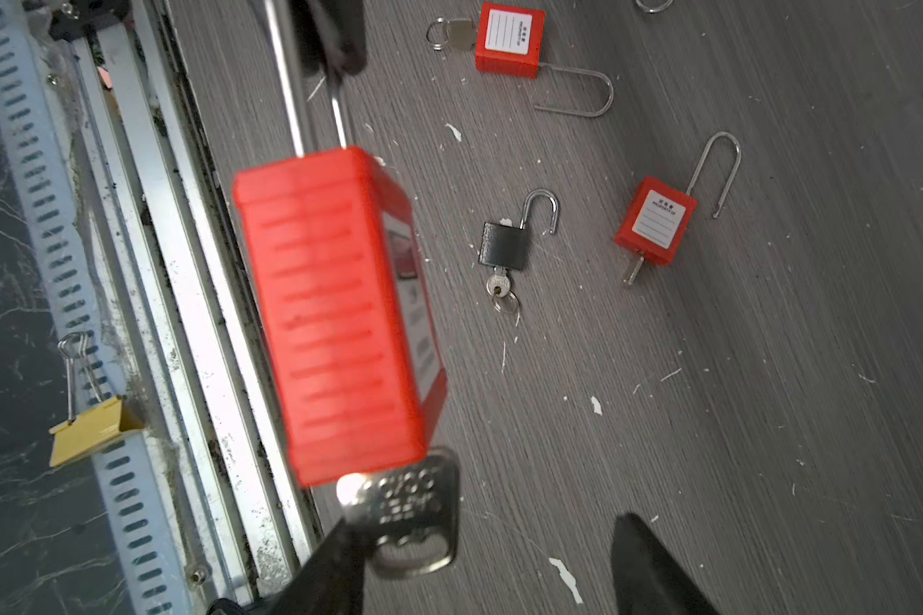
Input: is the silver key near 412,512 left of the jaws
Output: yes
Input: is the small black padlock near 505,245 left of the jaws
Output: no
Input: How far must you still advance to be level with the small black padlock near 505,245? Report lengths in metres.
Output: 0.227 m
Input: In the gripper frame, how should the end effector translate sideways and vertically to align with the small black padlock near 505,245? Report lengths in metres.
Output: right: 0.012 m, down: 0.033 m
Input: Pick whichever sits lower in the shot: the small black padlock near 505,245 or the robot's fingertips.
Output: the robot's fingertips
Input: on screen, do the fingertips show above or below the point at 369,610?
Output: above
